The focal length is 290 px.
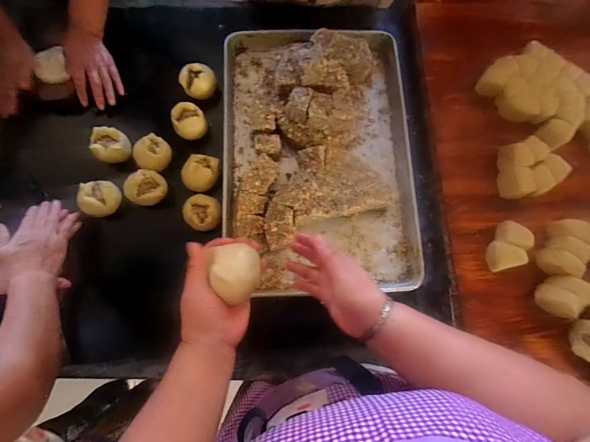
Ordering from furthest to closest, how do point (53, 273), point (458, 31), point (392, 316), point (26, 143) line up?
point (458, 31) → point (26, 143) → point (53, 273) → point (392, 316)

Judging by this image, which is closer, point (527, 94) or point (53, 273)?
point (53, 273)

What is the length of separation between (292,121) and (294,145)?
0.05 meters

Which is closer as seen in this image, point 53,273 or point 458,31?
point 53,273

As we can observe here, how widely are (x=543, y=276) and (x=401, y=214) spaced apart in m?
0.29

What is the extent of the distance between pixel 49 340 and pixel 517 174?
2.841 feet

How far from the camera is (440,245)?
62.9cm

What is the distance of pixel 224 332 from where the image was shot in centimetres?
33.4

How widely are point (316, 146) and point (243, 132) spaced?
18.7cm

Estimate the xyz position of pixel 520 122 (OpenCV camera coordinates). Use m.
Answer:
(0.507, -0.220, 0.641)

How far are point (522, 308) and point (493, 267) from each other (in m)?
0.10

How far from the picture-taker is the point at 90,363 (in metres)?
0.59

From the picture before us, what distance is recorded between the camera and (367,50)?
24.05 inches

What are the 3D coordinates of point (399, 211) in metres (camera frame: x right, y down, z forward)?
(0.234, -0.022, 0.639)

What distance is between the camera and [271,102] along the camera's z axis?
24.95 inches

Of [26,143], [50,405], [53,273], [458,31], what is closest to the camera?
[53,273]

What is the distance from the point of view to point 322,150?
597 millimetres

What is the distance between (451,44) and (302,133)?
0.54m

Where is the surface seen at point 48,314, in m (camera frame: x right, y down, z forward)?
(-0.367, 0.139, 0.426)

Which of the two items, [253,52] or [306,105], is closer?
[306,105]

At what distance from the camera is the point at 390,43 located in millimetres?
680

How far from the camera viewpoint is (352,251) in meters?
0.61

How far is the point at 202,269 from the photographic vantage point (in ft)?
1.12
